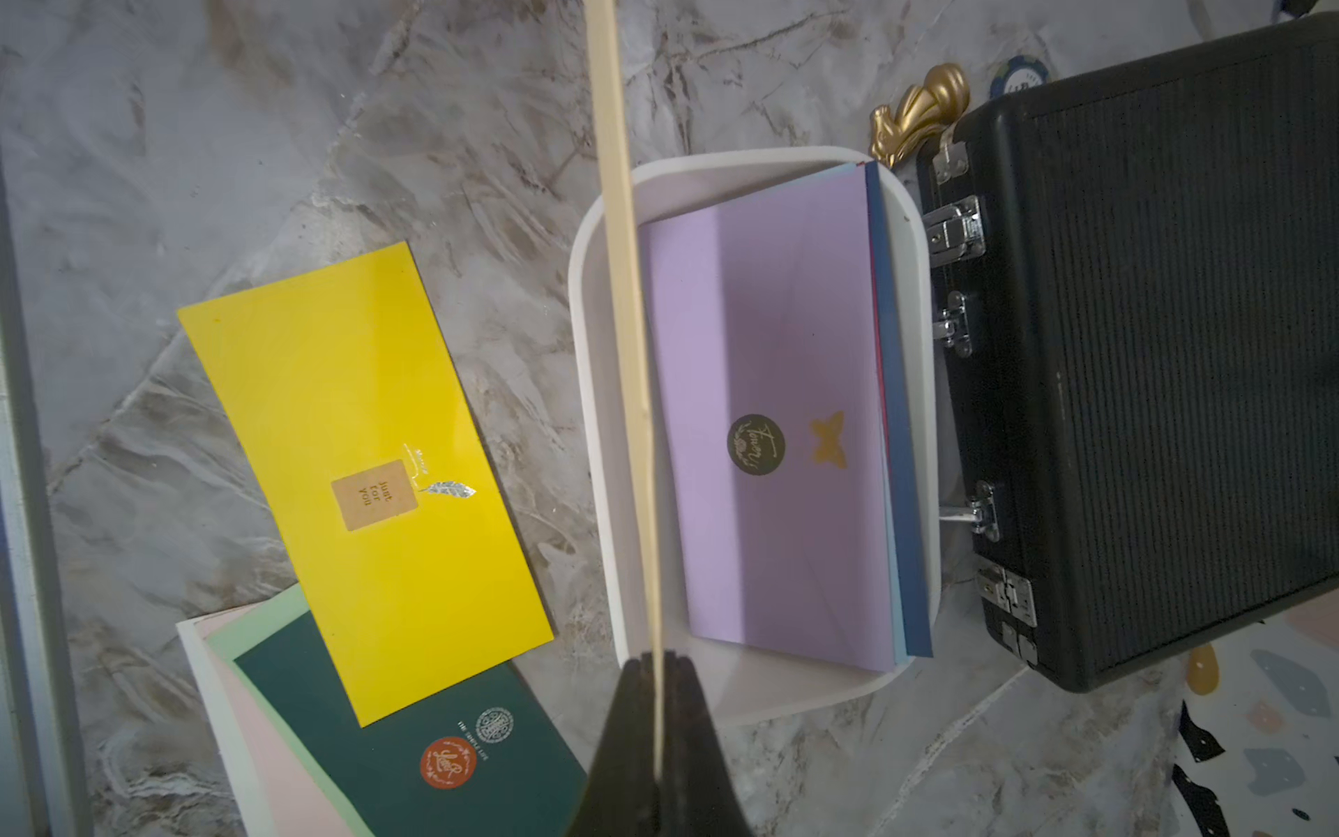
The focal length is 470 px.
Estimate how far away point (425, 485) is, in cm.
25.6
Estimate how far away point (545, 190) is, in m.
0.249
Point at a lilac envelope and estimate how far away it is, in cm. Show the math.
Position in the image: (782, 434)
Opposite edges: (752, 194), (785, 651)
Span in pixels = sqrt((785 - 752)^2 + (651 - 194)^2) = 458 px
Actual span: about 21.2 cm
Depth = focal length * actual span / span in pixels = 470 * 21.2 / 458 = 21.8 cm
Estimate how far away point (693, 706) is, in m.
0.077
